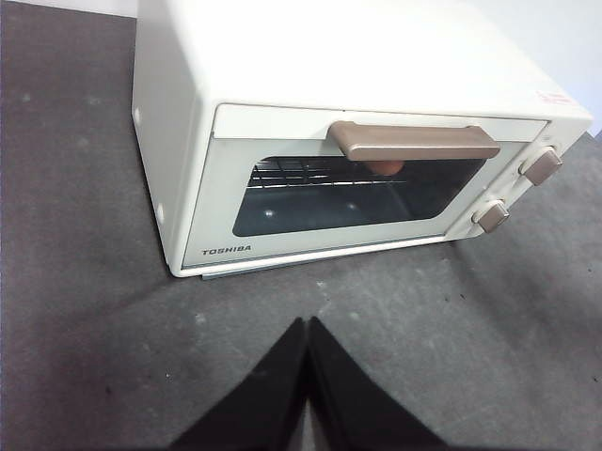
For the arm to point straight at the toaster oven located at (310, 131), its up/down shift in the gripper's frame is 1.3 inches up.
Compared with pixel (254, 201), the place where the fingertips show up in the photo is lower.
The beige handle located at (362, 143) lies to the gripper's right.
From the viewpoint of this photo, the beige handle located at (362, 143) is 10.1 inches away.
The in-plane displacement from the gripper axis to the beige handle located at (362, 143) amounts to 1.2 inches right and 1.1 inches up.
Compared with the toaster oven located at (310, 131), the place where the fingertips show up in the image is lower.
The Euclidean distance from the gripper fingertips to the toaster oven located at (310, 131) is 6.6 inches.
